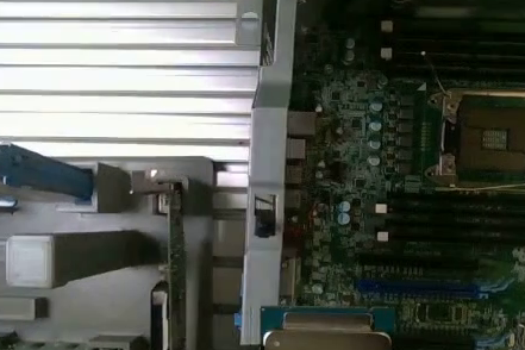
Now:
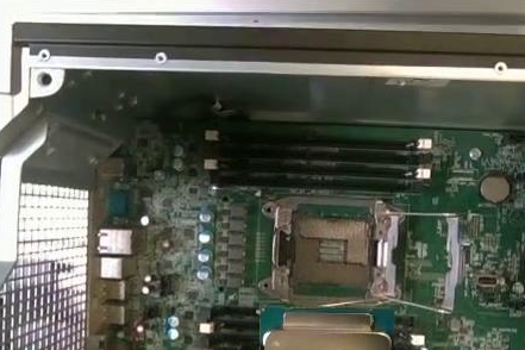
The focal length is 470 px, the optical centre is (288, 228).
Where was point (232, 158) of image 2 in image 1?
[401, 52]
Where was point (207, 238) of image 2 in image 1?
[379, 127]
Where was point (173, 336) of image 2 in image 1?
[343, 221]
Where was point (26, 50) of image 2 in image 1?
out of view
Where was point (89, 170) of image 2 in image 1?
hidden
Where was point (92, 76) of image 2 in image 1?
out of view
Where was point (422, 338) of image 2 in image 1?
out of view
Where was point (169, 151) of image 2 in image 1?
[339, 46]
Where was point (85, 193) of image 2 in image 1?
hidden
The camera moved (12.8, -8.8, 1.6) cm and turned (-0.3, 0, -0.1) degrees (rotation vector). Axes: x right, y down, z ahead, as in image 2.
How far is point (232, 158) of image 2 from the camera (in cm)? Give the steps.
In image 1: (401, 52)
Lens distortion: small
Without the rotation = (401, 52) rotated by (0.3, 0, 0.1) degrees = (402, 49)
Shift in x = 402 - 232 = 170 px
Pixels from centre = 402 - 288 = 114 px
Depth = (focal length * move right - pixels from centre * move ahead) / shift = (470 * 12.8 - 114 * 1.6) / 170 = (6016 - 182.4) / 170 = 5833.6 / 170 = 34.3 cm
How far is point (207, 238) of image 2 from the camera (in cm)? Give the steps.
In image 1: (379, 127)
Lens distortion: small
Without the rotation = (379, 127) rotated by (0.3, 0, 0.1) degrees = (379, 125)
Shift in x = 379 - 207 = 172 px
Pixels from centre = 379 - 288 = 91 px
Depth = (focal length * move right - pixels from centre * move ahead) / shift = (470 * 12.8 - 91 * 1.6) / 172 = (6016 - 145.6) / 172 = 5870.4 / 172 = 34.1 cm
